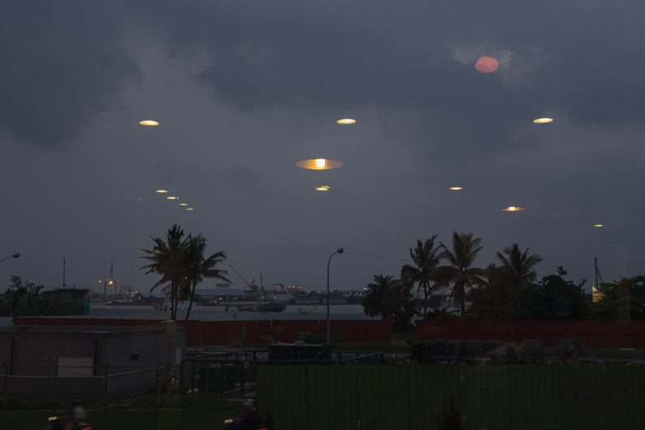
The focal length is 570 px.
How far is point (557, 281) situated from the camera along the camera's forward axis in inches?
2059

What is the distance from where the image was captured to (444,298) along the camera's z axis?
208 feet

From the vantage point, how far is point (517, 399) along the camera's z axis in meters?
17.3

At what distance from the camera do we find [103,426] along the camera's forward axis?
17.4m

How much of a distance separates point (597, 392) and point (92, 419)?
15.5 meters

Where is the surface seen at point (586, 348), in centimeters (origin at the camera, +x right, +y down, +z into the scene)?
(2082, 1052, 4493)

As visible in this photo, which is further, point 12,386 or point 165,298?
point 165,298

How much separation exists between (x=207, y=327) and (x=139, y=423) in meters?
32.6

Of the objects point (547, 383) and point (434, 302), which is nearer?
point (547, 383)

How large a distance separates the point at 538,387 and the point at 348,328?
33.5 meters

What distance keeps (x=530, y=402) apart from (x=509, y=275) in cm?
4227

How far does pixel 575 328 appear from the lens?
4602 cm

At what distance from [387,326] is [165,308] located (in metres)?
31.5

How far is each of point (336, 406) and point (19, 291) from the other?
62.8 m

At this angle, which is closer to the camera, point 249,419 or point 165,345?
point 249,419

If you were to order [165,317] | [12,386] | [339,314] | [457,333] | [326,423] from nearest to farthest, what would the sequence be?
[326,423] → [12,386] → [457,333] → [165,317] → [339,314]

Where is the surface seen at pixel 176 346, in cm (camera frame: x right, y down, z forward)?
(-740, 669, 2864)

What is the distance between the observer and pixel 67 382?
22.3 m

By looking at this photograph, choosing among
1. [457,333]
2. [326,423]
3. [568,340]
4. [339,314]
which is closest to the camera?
[326,423]

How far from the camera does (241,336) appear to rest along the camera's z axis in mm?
49431

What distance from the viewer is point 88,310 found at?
7759 cm

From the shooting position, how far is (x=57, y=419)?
48.7 ft

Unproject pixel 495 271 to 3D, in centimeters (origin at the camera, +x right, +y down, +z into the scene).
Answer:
(1706, 565, 5631)
